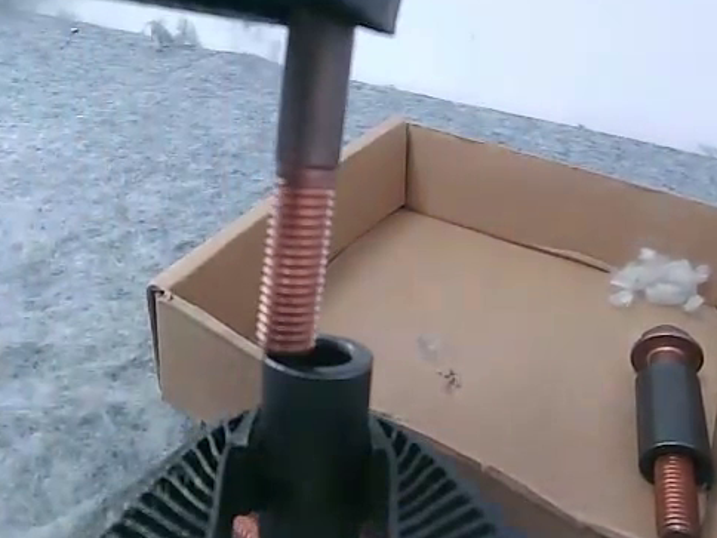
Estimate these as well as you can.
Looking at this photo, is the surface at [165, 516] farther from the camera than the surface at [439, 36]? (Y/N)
N.
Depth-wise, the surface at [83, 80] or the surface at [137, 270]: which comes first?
The surface at [137, 270].
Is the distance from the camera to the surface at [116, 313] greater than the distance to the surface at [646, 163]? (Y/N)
N.
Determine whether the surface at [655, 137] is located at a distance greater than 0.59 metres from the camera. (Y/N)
N.
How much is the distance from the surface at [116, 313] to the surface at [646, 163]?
0.287 metres.
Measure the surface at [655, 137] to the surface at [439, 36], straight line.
0.144 metres.
